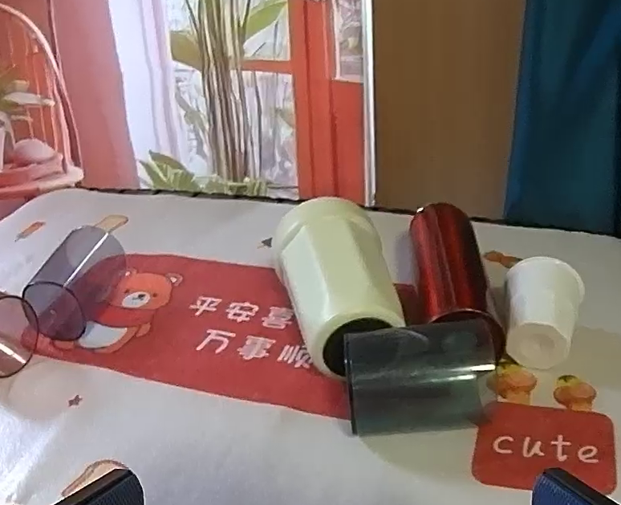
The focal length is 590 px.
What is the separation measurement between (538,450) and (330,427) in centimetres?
14.0

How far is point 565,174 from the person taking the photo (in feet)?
1.98

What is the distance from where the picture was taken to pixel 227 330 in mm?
500

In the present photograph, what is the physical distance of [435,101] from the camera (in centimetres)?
75.4

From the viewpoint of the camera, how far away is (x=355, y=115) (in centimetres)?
88.0

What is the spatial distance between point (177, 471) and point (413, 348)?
0.17m

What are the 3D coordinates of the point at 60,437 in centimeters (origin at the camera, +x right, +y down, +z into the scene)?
(-18.2, 12.8, 39.6)

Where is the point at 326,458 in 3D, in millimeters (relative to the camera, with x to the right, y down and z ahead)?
(10, 130, 368)

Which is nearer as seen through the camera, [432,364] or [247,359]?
[432,364]

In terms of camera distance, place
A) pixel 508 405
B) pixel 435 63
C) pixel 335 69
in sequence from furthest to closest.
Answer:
pixel 335 69, pixel 435 63, pixel 508 405

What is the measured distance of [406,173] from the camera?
2.827 feet

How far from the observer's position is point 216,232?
2.187 ft

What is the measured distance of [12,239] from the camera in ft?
2.32

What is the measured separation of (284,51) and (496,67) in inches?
13.22

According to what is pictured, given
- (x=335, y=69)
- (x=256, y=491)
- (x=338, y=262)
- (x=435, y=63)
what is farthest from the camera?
(x=335, y=69)

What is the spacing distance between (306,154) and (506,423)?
0.61 metres

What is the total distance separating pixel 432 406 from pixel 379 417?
0.04 m

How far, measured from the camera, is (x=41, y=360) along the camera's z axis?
476 mm

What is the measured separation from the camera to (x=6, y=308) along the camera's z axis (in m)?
0.46

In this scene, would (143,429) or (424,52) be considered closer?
(143,429)

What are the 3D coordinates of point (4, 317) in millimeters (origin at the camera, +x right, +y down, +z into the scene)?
(-256, 47, 458)

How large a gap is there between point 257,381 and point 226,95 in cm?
57.7

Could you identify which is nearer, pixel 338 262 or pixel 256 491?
pixel 256 491
